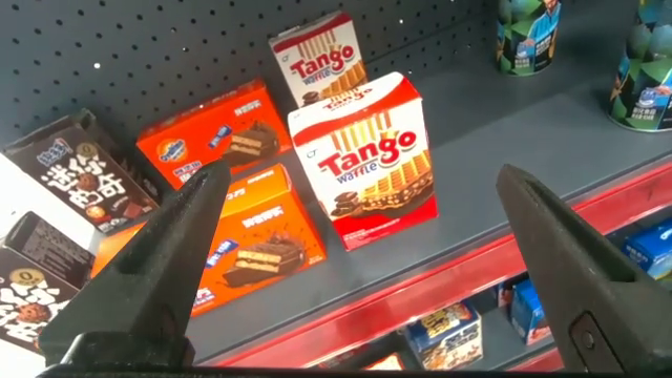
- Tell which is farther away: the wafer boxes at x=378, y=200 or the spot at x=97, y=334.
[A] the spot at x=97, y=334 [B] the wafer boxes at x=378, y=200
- [B] the wafer boxes at x=378, y=200
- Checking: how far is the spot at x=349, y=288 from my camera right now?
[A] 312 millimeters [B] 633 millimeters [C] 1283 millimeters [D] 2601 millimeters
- [A] 312 millimeters
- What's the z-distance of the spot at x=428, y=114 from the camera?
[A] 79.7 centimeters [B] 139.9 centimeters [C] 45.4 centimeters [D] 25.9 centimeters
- [C] 45.4 centimeters
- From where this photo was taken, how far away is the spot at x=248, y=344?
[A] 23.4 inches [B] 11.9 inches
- [B] 11.9 inches
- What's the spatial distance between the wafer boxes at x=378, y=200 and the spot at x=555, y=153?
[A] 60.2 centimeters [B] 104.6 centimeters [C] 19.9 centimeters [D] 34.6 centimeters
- [C] 19.9 centimeters
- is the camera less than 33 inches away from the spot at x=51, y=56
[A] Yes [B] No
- [A] Yes
